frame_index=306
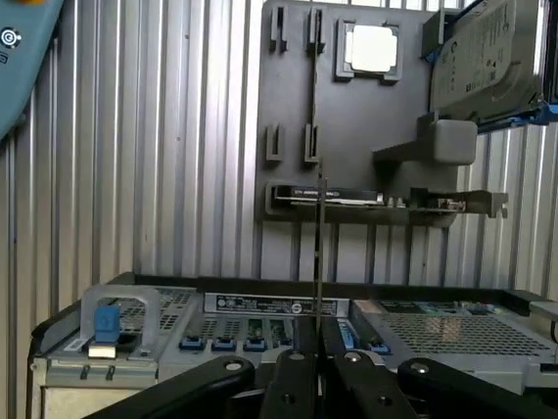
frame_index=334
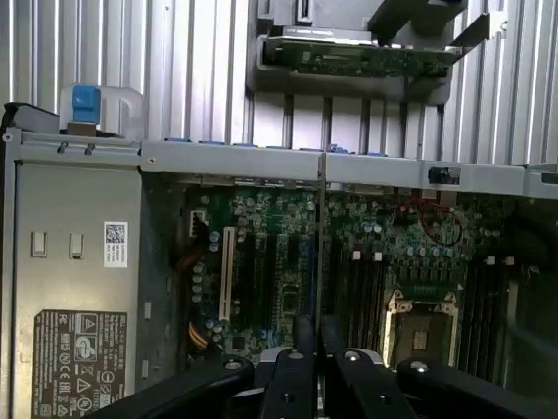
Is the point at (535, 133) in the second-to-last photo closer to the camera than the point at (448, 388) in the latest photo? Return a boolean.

False

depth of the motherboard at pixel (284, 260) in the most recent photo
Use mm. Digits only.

373

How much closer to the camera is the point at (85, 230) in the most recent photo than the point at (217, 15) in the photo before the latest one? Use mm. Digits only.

169

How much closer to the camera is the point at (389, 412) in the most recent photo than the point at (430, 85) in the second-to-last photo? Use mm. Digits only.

308

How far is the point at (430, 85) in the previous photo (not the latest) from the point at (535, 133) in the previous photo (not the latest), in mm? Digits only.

135

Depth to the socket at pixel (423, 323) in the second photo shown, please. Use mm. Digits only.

387

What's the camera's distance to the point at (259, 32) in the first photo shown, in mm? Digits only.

382

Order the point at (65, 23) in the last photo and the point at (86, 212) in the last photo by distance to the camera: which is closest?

point at (86, 212) in the last photo

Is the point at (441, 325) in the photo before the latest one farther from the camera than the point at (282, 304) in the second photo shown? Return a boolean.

False

